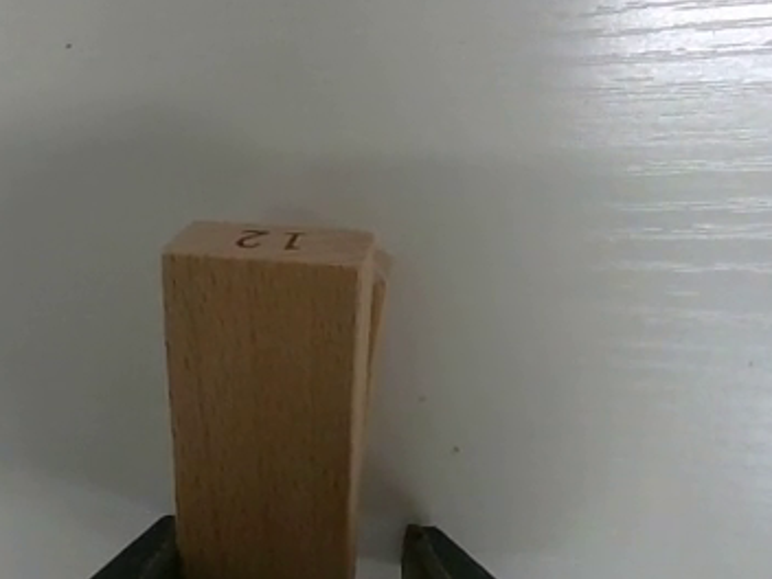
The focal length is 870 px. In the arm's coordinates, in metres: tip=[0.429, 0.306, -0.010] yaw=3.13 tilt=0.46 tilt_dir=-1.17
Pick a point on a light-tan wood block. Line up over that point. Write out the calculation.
Light-tan wood block: at (273, 303)
Going straight down, the gripper lands at: (293, 543)
Gap right in the picture ≈ 0.002 m
Gap up in the picture ≈ 0.051 m
Picture right, in the arm's axes = (cos(yaw), sin(yaw)) = (cos(3.13), sin(3.13)) = (-1.000, 0.012)
Picture up, in the arm's axes = (-sin(yaw), cos(yaw)) = (-0.012, -1.000)
Move = gap right × picture right + gap up × picture up = 0.002 × (-1.000, 0.012) + 0.051 × (-0.012, -1.000) = (-0.003, -0.051) m
Target = tip + move = (0.429, 0.306) + (-0.003, -0.051) = (0.426, 0.255) m
Distance to move = √((-0.003)² + (-0.051)²) = 0.051 m
Lined up to begin with (within 0.02 m)? 0.051 ≥ 0.02, so no
